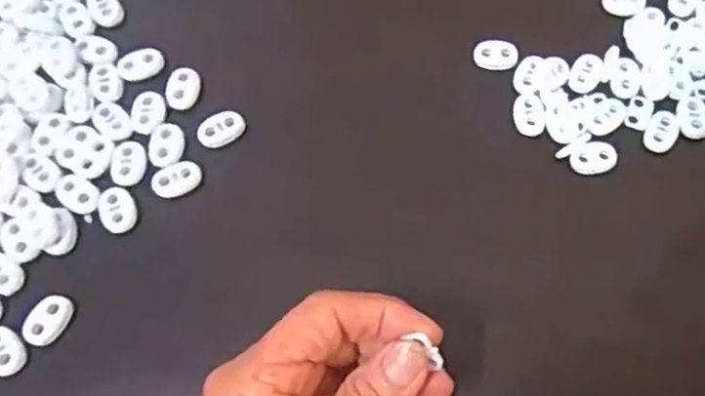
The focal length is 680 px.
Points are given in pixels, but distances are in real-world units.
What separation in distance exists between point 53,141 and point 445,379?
0.747 feet

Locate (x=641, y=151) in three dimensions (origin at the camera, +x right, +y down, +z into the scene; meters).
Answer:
(0.141, -0.023, 0.318)

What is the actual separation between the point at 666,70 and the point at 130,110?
10.64 inches

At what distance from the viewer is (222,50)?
1.249 feet

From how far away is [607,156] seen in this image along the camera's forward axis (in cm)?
31.7

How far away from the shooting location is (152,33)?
388 mm

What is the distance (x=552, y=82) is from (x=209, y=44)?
7.17 inches

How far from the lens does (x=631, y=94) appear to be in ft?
1.080

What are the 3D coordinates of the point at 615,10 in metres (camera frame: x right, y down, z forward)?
(0.140, -0.101, 0.349)

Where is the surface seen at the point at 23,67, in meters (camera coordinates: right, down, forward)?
(-0.159, -0.064, 0.373)

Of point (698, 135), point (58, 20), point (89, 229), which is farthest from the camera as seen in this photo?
point (58, 20)

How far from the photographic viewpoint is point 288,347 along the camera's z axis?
242mm

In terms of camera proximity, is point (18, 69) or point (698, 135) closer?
point (698, 135)

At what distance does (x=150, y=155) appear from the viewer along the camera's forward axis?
0.351m

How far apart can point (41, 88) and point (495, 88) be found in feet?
0.739

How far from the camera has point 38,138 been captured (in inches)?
14.31

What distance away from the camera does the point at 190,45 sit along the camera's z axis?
1.252 ft

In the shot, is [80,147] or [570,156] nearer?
[570,156]

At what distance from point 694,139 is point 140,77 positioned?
28.2 cm

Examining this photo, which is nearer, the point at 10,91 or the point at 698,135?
the point at 698,135

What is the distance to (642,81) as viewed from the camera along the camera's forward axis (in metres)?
0.330

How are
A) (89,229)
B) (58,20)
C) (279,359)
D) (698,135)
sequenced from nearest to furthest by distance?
(279,359)
(698,135)
(89,229)
(58,20)
